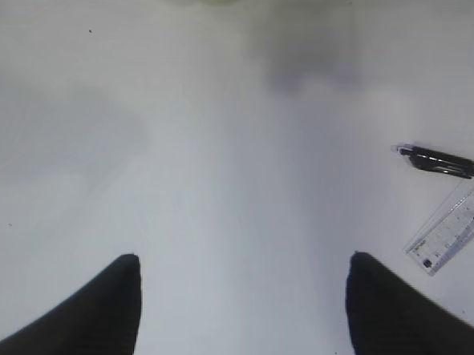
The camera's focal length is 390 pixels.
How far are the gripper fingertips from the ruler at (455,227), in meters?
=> 0.247 metres
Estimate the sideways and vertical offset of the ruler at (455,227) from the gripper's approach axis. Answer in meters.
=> right 0.163 metres / down 0.072 metres
